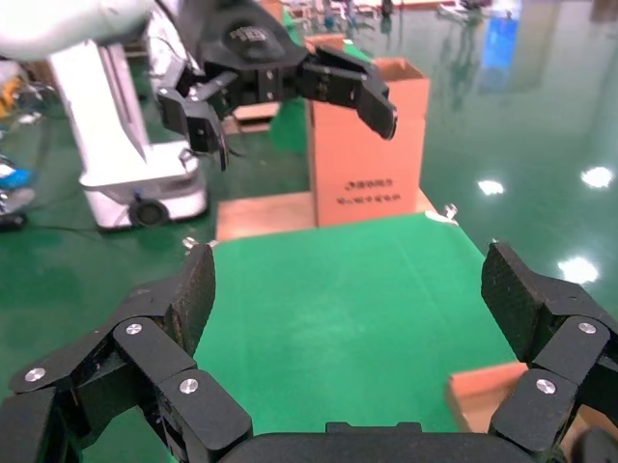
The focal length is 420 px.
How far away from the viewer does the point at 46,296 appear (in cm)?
164.9

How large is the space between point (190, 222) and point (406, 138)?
1117mm

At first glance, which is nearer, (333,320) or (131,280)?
(333,320)

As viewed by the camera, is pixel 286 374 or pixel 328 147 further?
pixel 328 147

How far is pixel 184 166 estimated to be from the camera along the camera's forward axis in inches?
75.48

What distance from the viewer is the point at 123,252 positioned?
1.86m

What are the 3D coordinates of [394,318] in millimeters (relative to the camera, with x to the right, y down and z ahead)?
(147, 150, 717)

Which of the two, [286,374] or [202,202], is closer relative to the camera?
[286,374]

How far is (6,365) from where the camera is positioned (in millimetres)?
1395

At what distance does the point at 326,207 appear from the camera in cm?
148.9

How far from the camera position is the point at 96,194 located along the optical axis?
1.89 meters

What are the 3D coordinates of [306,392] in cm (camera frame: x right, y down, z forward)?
(-0.3, 23.4, 61.0)

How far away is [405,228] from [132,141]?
4.790 ft

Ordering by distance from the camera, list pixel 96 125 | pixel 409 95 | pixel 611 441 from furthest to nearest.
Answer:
pixel 96 125 → pixel 409 95 → pixel 611 441

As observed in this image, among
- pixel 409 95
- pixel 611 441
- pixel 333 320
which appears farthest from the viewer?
pixel 409 95

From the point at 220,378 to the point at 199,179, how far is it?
4.743 feet

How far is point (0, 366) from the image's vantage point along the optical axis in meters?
1.39

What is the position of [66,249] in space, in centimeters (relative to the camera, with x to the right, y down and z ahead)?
(-107.8, 8.0, 190.0)

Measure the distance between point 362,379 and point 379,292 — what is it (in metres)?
0.19

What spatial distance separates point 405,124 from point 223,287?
0.85 m

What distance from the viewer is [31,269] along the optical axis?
1795 millimetres

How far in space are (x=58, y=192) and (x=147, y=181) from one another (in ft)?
2.57

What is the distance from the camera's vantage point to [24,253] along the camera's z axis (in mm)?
1891
